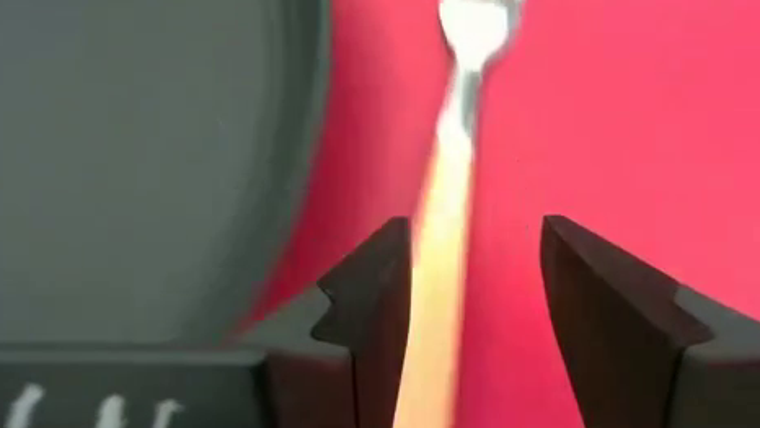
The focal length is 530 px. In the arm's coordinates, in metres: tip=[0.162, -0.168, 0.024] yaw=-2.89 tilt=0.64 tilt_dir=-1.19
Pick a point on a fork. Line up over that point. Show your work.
Fork: pixel (454, 160)
Going straight down, the gripper lands at: (475, 245)
Error right in the image ≈ -0.005 m
Error up in the image ≈ 0.022 m
Image right, in the arm's axes = (cos(yaw), sin(yaw)) = (cos(-2.89), sin(-2.89)) = (-0.969, -0.249)
Image up, in the arm's axes = (-sin(yaw), cos(yaw)) = (0.249, -0.969)
Move = error right × image right + error up × image up = -0.005 × (-0.969, -0.249) + 0.022 × (0.249, -0.969) = (0.010, -0.020) m
New position = tip + move = (0.162, -0.168) + (0.010, -0.020) = (0.172, -0.188) m
Distance to move = √(0.010² + (-0.020)²) = 0.022 m
Lined up before moving (within 0.02 m)? 0.022 ≥ 0.02, so no
